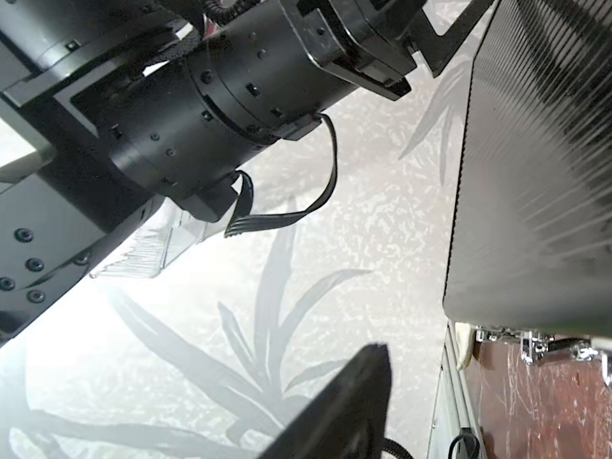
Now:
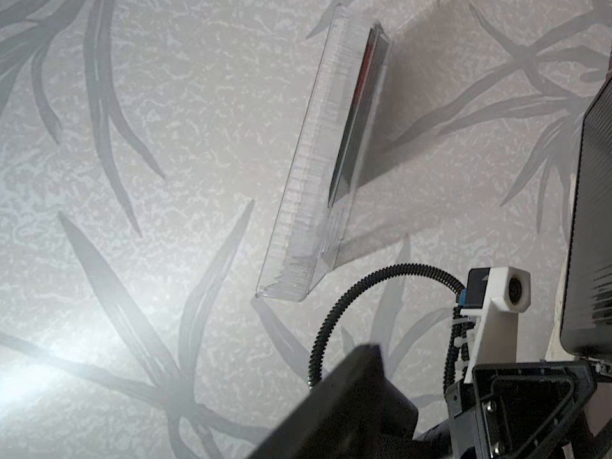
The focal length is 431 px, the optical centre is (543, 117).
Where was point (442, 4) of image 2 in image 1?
out of view
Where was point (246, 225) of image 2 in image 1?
hidden
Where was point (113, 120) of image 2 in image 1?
out of view
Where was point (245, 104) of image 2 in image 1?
hidden
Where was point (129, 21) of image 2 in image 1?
out of view
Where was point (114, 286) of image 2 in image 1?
out of view
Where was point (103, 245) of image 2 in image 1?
out of view
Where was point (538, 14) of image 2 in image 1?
out of view
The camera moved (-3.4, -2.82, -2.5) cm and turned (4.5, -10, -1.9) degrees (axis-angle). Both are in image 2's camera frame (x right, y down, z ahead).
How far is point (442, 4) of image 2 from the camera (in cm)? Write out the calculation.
Match in image 1: out of view, so can't triangulate
Estimated depth ≈ 67.4 cm
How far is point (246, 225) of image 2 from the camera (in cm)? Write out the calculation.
Match in image 1: hidden, so can't triangulate
Estimated depth ≈ 62.5 cm
